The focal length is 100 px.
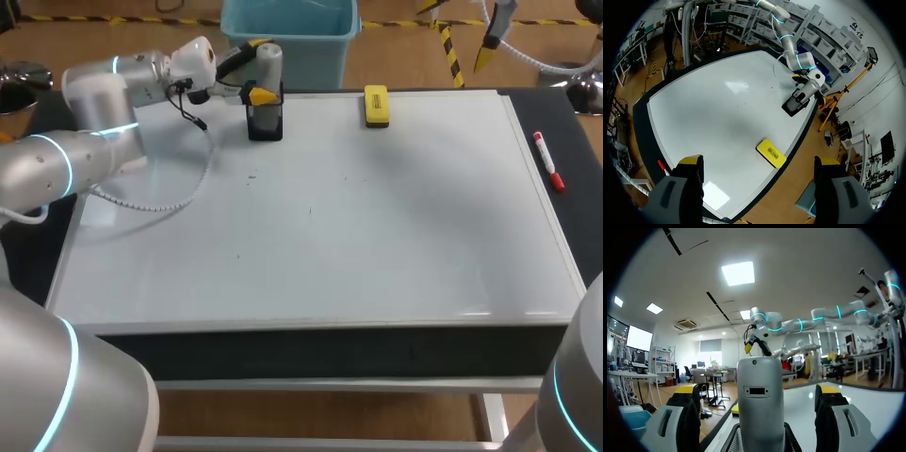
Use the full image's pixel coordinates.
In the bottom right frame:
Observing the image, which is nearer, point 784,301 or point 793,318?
point 784,301

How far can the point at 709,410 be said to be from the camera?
1470 mm

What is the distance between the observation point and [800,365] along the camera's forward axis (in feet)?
15.273

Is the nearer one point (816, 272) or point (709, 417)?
point (709, 417)

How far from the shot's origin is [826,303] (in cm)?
258.6

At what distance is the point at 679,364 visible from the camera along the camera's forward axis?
3.821 metres

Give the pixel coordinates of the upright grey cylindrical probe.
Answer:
(760, 407)

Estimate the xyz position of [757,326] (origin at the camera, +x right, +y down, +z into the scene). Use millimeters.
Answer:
(-6, -87, 497)

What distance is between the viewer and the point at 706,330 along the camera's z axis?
13.174 feet

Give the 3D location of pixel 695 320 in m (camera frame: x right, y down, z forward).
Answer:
(-2.445, -0.880, 3.190)

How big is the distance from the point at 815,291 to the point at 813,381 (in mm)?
2500

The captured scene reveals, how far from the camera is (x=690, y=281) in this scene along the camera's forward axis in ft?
4.706

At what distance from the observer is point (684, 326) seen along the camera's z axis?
344.2cm

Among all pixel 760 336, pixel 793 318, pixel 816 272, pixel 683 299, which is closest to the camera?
pixel 760 336

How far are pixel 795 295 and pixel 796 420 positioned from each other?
281.5 cm

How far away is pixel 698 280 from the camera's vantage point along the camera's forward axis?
148.8cm

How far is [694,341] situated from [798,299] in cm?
577.7

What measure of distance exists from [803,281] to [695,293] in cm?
264.5
